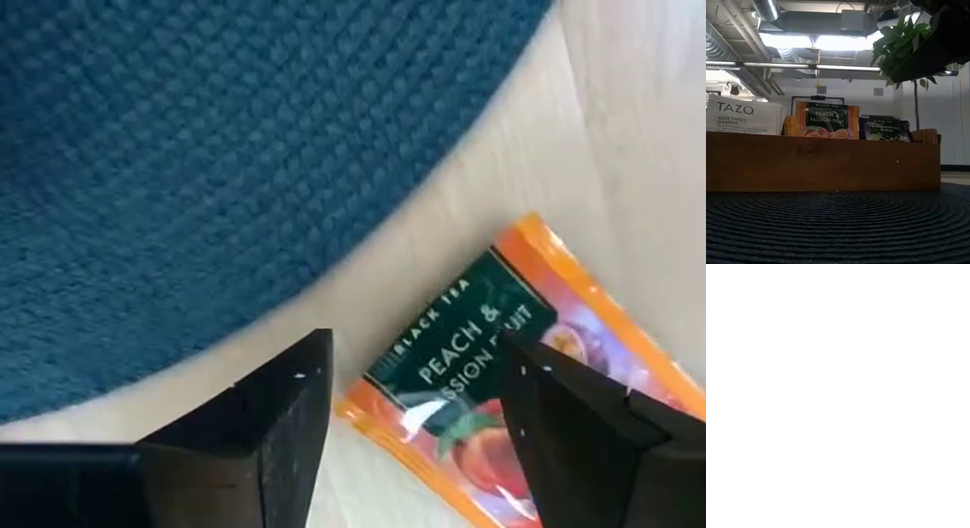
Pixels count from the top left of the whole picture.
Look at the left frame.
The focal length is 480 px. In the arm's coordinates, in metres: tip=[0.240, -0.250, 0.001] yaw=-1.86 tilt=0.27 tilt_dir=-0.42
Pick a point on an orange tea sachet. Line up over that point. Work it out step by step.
Orange tea sachet: at (468, 348)
Spot straight below the gripper: (417, 347)
Offset right in the picture ≈ 0.012 m
Offset up in the picture ≈ -0.001 m
Picture right, in the arm's axes = (cos(yaw), sin(yaw)) = (cos(-1.86), sin(-1.86)) = (-0.285, -0.958)
Picture up, in the arm's axes = (-sin(yaw), cos(yaw)) = (0.958, -0.285)
Move = offset right × picture right + offset up × picture up = 0.012 × (-0.285, -0.958) + (-0.001) × (0.958, -0.285) = (-0.004, -0.011) m
Target = tip + move = (0.240, -0.250) + (-0.004, -0.011) = (0.236, -0.261) m
Distance to move = √((-0.004)² + (-0.011)²) = 0.012 m
Lined up before moving (within 0.02 m)? 0.012 < 0.02, so yes
